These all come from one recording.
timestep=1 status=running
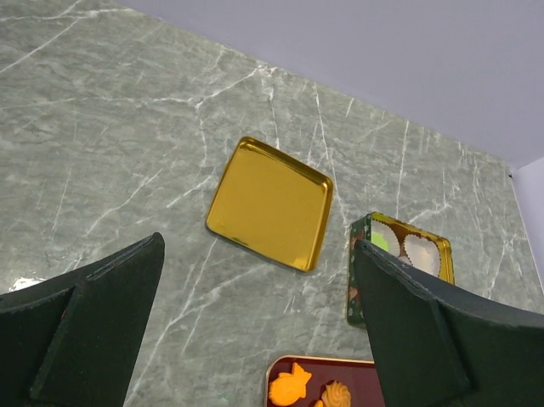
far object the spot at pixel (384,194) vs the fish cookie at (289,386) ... The spot at pixel (384,194).
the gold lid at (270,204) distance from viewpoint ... 51.0 centimetres.
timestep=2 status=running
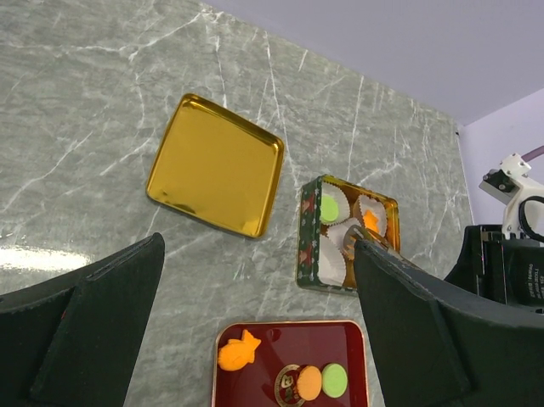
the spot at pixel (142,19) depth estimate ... 48.8 centimetres.
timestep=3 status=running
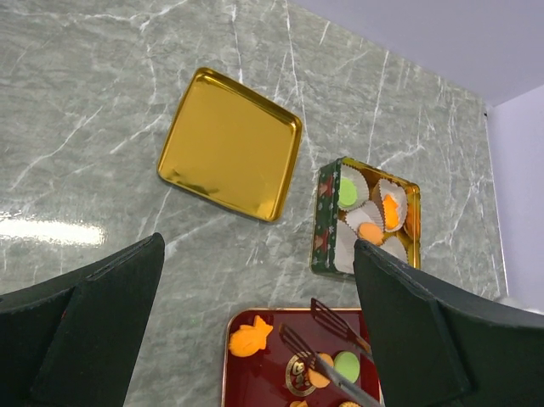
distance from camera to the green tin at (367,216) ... 52.7 centimetres.
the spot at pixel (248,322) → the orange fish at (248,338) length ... 2.1 centimetres.
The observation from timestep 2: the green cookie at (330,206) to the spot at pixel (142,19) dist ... 40.4 centimetres.
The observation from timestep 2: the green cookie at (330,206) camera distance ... 54.6 centimetres.
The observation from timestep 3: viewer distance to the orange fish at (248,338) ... 39.8 centimetres.
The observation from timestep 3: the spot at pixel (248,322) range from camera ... 41.4 centimetres.
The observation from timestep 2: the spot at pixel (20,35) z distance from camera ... 39.8 centimetres.
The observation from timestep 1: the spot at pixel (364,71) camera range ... 65.1 centimetres.
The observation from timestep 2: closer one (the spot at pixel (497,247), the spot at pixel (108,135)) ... The spot at pixel (497,247).
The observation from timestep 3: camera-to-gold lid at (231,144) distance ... 46.0 centimetres.
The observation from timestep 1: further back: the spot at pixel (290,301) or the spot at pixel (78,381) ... The spot at pixel (290,301).
